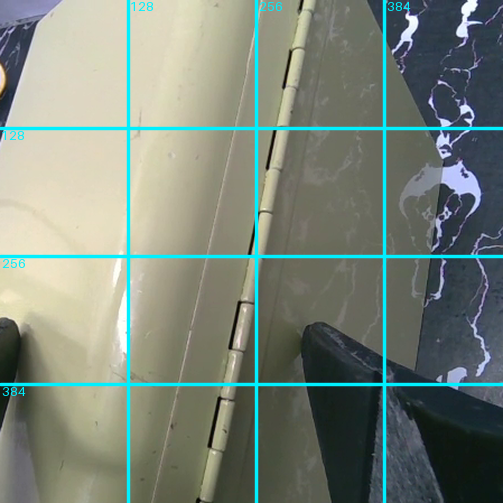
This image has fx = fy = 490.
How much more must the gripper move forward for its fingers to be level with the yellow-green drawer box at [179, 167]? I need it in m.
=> 0.012 m
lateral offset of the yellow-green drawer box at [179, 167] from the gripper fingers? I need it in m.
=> Right 0.007 m
